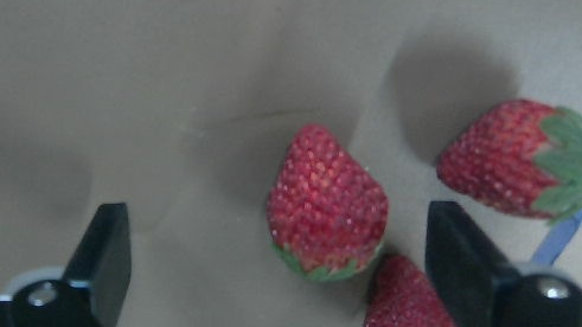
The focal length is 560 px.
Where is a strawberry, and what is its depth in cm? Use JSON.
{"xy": [326, 205], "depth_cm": 13.5}
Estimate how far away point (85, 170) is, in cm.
14.6
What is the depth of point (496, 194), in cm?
14.0
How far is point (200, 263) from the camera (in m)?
0.17
